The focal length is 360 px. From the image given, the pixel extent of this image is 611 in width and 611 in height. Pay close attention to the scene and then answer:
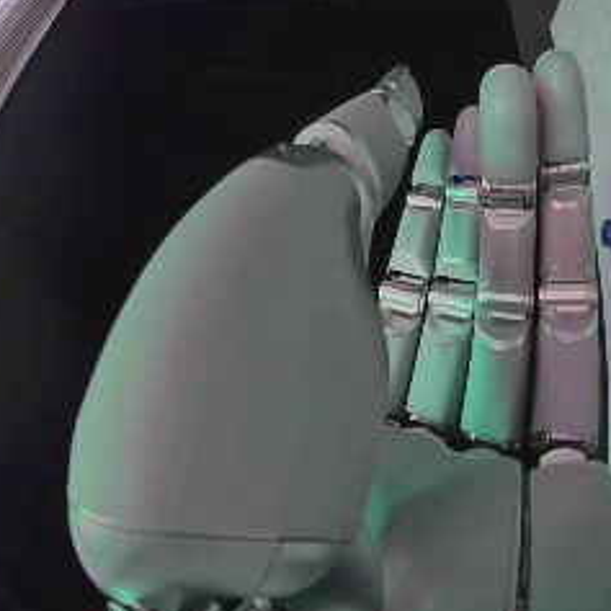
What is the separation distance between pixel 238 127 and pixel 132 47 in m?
0.491

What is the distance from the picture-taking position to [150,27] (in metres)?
0.829

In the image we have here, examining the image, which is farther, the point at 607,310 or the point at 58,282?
the point at 58,282

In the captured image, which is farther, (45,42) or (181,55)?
(45,42)

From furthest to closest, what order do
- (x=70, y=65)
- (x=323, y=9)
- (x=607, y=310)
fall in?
(x=70, y=65)
(x=323, y=9)
(x=607, y=310)

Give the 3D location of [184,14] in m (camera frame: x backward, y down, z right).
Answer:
(-0.804, -0.638, -0.361)

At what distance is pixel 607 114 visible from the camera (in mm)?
185

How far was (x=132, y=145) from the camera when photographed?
0.751 meters

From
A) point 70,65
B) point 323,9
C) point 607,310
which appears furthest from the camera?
point 70,65

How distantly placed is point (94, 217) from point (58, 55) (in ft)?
2.299

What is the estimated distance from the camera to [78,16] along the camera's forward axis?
0.970 metres

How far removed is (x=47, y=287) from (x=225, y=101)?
573mm

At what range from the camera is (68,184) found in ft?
2.573

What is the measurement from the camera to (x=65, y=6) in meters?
1.025

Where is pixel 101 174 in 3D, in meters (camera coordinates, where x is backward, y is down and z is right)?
(-0.759, -0.238, -0.512)

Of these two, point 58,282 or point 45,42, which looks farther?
point 45,42

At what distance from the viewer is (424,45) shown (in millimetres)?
632

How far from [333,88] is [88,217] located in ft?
2.051

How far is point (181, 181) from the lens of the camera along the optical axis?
0.698 meters

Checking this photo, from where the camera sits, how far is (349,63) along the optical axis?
2.165ft

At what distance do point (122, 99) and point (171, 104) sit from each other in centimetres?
18.5

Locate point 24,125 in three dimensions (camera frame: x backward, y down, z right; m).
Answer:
(-0.903, -0.432, -0.976)

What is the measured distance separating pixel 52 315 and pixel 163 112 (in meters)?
0.477
